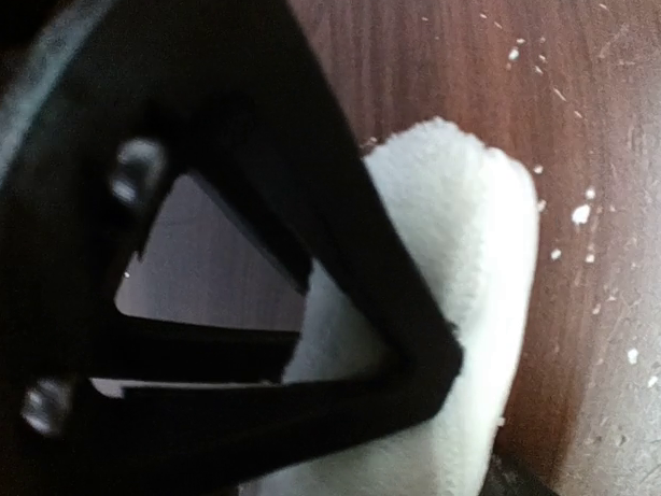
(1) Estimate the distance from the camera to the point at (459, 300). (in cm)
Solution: 6.4
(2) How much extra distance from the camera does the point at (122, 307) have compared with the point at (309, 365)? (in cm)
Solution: 14.0
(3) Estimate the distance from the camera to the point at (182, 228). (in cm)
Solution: 16.7
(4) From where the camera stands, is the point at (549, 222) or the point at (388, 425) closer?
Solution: point at (388, 425)
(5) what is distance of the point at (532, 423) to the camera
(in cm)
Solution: 8.2
